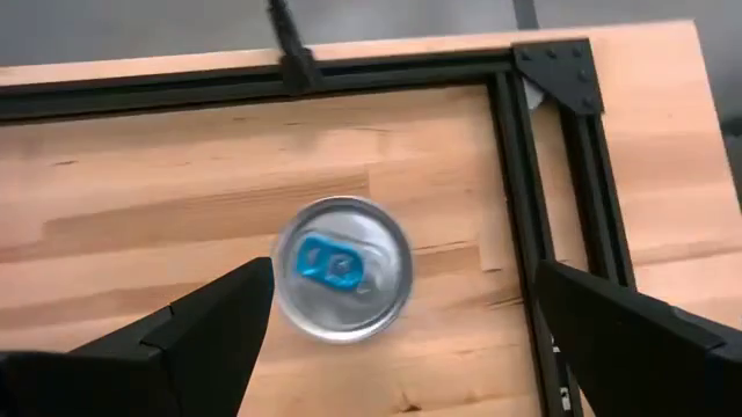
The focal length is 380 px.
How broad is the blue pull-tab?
0.6in
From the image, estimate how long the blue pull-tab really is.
1.0in
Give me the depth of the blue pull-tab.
5.3in
